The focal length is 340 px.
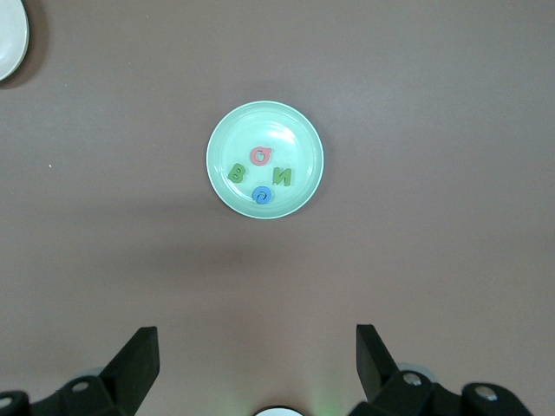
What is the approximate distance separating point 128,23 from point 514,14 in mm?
631

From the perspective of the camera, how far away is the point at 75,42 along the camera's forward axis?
0.561 metres

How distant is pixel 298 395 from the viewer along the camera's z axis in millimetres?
675

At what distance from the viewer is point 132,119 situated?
58.2 centimetres

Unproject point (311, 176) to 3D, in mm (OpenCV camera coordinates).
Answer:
(56, -57, 578)

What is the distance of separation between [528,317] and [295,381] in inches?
18.34

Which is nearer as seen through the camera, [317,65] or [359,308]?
[317,65]

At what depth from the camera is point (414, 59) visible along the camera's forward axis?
1.817 ft

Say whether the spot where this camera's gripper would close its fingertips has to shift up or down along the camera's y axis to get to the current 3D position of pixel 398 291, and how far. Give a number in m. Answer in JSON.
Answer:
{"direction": "down", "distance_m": 0.095}

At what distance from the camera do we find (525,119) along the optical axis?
0.567 meters

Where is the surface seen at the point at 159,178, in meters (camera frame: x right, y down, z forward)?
(-0.214, -0.055, 0.600)

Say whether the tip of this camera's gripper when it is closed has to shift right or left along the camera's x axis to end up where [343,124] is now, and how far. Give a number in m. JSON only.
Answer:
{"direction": "right", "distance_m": 0.121}

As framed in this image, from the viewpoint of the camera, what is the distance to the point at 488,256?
613 millimetres

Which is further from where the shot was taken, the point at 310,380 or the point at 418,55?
the point at 310,380

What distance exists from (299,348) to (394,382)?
0.594m

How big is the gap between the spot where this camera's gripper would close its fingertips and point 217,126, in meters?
0.448

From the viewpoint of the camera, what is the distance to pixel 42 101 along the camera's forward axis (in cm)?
58.0

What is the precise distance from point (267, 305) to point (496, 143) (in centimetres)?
50.1

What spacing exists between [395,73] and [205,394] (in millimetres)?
708

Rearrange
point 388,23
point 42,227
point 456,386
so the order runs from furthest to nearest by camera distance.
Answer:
1. point 456,386
2. point 42,227
3. point 388,23

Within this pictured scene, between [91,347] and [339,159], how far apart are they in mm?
609

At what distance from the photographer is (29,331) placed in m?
0.662

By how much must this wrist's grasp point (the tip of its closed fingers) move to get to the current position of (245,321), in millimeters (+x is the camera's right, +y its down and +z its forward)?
(-54, 156, 484)

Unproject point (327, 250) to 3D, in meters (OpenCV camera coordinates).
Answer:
(0.088, 0.075, 0.617)

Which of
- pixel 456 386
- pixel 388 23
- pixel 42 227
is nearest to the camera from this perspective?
pixel 388 23

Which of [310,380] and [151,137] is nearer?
[151,137]

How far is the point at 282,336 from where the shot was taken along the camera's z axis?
0.652 metres
